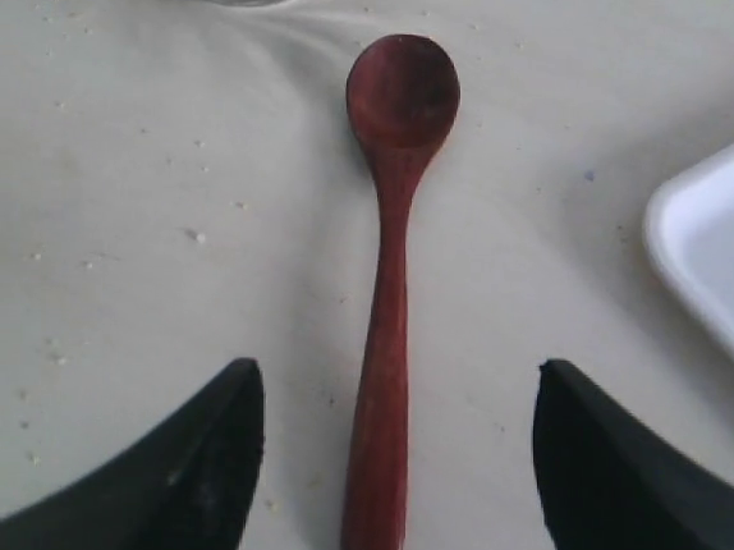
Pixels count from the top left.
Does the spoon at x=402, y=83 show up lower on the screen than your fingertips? no
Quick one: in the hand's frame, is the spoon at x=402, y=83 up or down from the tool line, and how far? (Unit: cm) 4.2 centimeters up
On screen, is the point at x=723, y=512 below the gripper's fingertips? yes
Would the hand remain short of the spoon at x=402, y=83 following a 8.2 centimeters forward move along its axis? yes
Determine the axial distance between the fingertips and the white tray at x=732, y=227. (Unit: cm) 11.5 centimeters
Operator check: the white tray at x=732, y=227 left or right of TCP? right
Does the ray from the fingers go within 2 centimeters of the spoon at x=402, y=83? no
